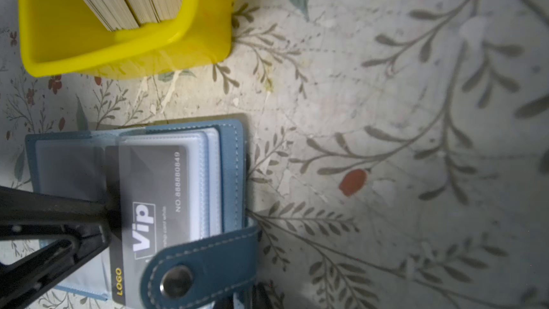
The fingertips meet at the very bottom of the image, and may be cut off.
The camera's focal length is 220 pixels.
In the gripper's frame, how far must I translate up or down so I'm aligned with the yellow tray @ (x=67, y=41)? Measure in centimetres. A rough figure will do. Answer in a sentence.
The gripper's vertical error to the yellow tray @ (x=67, y=41), expressed in its own frame, is 10 centimetres up.
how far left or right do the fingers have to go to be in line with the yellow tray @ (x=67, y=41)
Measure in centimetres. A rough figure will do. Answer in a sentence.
Seen from the wrist camera, the yellow tray @ (x=67, y=41) is offset from the fingertips by 9 centimetres to the left.
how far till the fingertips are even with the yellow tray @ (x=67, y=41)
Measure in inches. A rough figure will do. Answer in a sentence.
Only counting the approach direction, the yellow tray @ (x=67, y=41) is forward of the fingertip plane by 2 inches.
